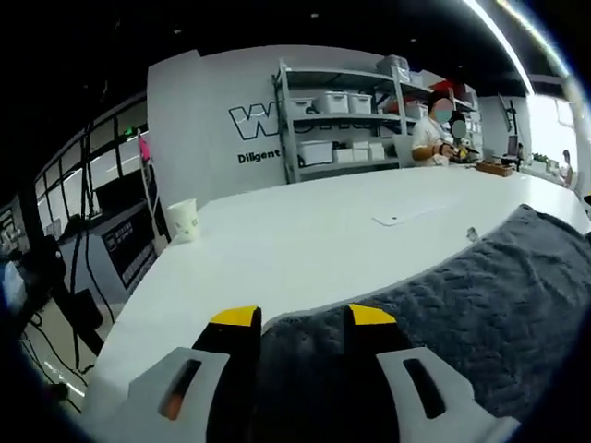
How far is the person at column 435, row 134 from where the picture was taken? ~1.14 metres
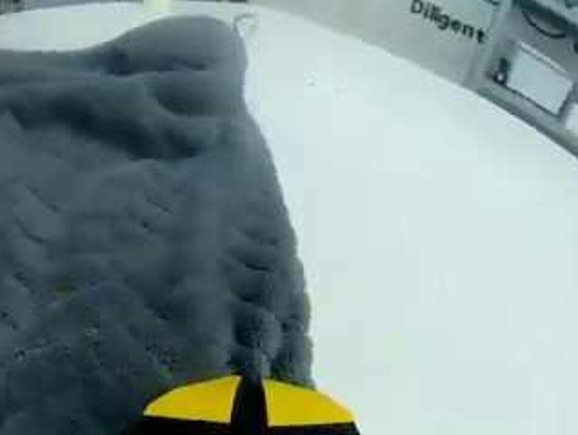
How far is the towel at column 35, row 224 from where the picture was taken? ~0.13 metres
